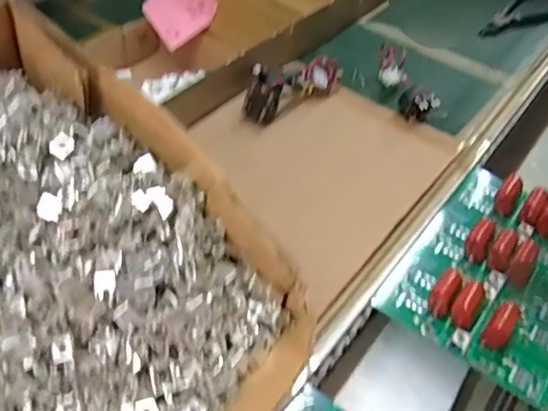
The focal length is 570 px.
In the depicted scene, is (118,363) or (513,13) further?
(513,13)

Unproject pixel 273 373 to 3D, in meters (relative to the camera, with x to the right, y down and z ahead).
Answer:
(0.000, 0.084, 0.280)

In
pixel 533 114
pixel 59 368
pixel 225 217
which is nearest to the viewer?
pixel 59 368

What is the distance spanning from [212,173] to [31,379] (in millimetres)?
140

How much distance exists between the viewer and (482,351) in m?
0.365

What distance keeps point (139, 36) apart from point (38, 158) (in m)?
0.458

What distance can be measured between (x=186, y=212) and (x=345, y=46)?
1.245 feet

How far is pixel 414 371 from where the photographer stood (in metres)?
0.406

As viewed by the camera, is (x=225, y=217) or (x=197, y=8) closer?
(x=225, y=217)

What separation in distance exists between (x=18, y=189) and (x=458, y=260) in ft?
0.996

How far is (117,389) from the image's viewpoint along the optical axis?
0.269 metres

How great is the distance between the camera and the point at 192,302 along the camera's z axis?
11.32 inches

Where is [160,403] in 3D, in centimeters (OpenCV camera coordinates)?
(-5.5, 9.5, 26.8)

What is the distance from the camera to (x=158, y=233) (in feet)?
1.033

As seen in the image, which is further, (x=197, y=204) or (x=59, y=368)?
(x=197, y=204)

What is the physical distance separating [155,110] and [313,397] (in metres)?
0.194

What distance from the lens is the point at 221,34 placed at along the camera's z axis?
2.330ft

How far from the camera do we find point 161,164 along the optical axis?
0.345m

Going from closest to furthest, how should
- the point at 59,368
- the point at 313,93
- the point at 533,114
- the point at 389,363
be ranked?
the point at 59,368 < the point at 389,363 < the point at 313,93 < the point at 533,114

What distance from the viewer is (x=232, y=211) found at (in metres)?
0.312

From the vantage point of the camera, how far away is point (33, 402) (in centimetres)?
25.5

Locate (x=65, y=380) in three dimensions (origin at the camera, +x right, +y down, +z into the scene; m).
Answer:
(-0.100, 0.083, 0.267)

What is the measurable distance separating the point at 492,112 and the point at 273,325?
13.61 inches
